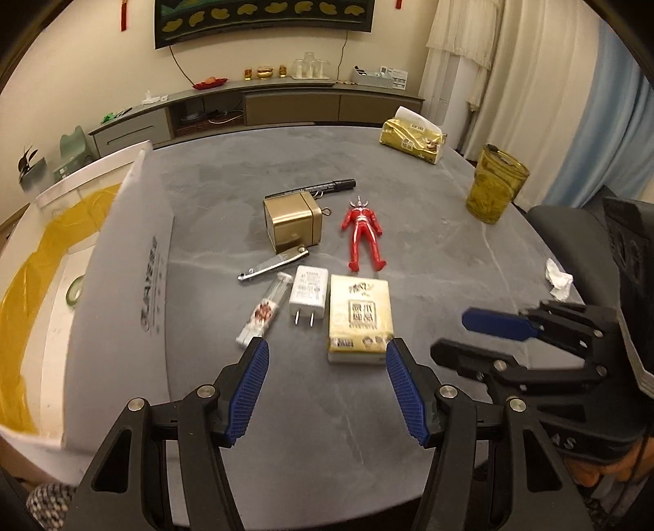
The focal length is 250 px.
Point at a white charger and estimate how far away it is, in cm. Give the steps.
Pixel: (307, 299)
Opposite edges: (305, 316), (313, 266)
Apparent size = √((313 - 305)² + (316 - 266)²) = 51 px
True size ≈ 4.7 cm
Distance from the camera = focal length · true size / apparent size = 250 · 4.7 / 51 = 23.0 cm
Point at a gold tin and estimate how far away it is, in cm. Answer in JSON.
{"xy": [294, 216], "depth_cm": 24.0}
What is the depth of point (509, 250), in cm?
31.4
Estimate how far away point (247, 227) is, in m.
0.295
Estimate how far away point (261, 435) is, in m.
0.158
